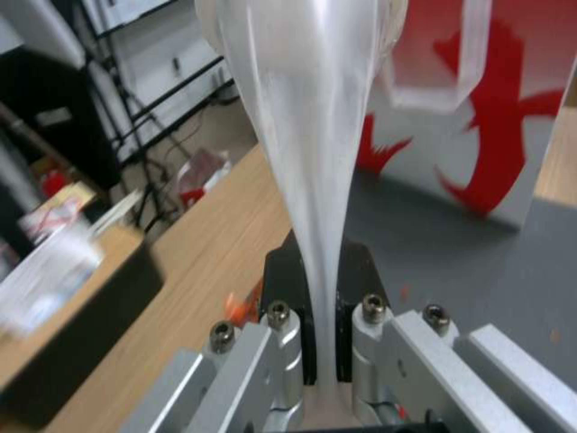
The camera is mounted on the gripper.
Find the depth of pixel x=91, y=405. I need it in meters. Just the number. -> 0.403
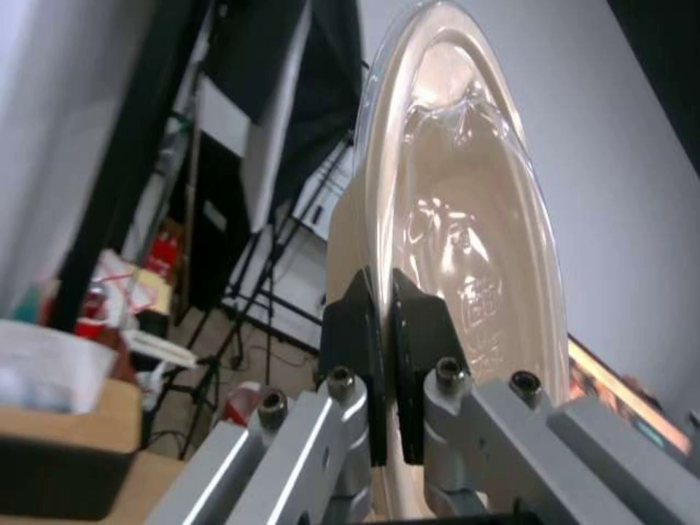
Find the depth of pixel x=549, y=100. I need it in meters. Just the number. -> 2.839
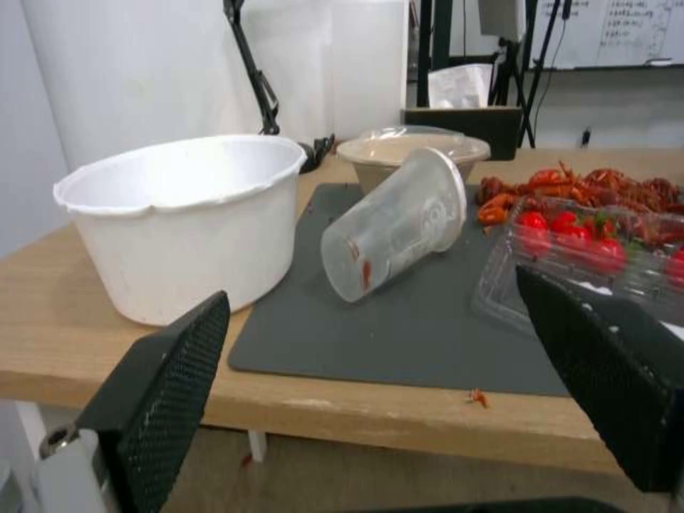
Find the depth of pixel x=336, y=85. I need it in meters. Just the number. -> 0.737
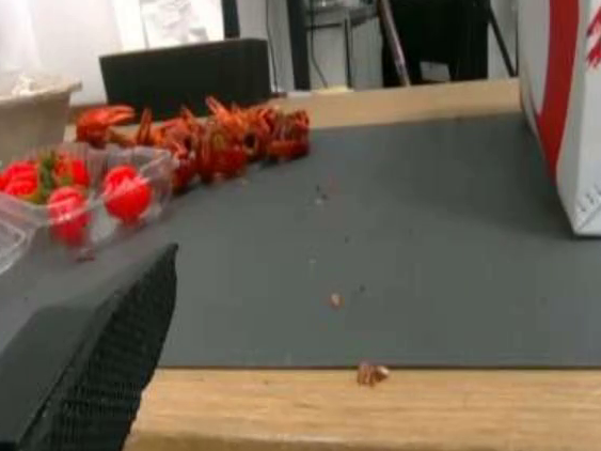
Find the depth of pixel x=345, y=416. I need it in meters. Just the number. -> 0.167
